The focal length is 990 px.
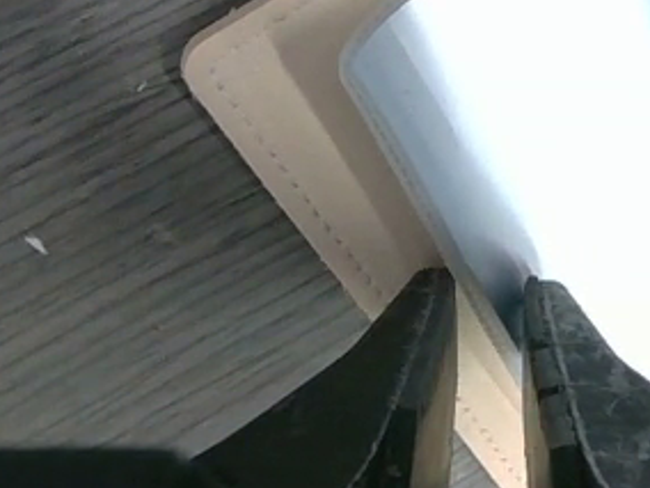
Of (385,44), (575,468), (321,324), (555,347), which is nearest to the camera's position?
(575,468)

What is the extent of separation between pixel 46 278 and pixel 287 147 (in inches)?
1.39

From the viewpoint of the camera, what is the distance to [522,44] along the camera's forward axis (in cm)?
13.6

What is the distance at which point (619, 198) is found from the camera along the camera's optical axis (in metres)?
0.151

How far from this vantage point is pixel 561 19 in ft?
0.443

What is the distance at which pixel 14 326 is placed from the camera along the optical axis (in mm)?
140

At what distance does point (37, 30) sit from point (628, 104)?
0.082m

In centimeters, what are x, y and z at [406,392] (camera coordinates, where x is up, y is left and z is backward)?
(-1.4, -0.8, -9.7)

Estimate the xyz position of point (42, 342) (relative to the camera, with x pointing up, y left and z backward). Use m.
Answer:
(-0.013, 0.037, -0.143)

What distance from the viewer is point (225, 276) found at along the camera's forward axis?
0.145 metres

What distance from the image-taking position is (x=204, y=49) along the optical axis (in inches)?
5.01

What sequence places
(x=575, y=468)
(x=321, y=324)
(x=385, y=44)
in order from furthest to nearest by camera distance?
(x=321, y=324), (x=385, y=44), (x=575, y=468)

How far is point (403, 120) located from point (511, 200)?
0.072 feet

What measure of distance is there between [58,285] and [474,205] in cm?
5.8

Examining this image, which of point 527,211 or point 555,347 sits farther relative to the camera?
point 527,211

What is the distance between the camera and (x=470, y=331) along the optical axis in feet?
0.521

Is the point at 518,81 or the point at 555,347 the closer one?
the point at 555,347

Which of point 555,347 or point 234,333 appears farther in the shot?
point 234,333

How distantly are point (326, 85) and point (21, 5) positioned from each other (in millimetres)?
38

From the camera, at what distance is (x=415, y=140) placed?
0.138m

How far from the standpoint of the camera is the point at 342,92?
0.439 ft

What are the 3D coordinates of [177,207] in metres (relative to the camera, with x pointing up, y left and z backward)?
(0.005, 0.019, -0.138)

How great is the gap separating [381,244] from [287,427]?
0.196 ft
